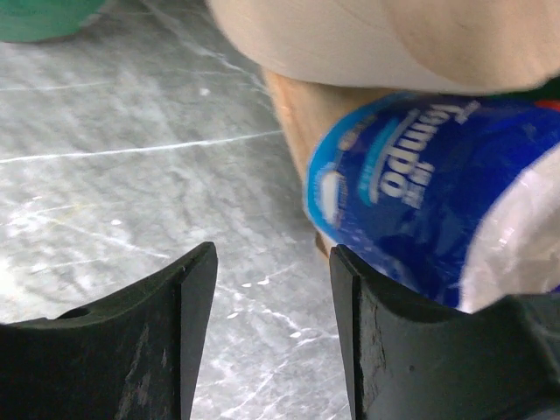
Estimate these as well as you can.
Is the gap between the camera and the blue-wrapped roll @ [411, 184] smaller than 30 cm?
yep

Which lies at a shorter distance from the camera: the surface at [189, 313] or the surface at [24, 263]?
surface at [189, 313]

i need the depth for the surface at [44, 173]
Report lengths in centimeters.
21

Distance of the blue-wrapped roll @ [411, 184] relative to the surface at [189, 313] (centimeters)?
9

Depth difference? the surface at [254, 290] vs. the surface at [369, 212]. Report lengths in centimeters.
16

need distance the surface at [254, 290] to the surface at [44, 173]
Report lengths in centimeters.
18

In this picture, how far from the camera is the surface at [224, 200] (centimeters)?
26

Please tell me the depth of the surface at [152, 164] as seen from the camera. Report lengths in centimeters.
23

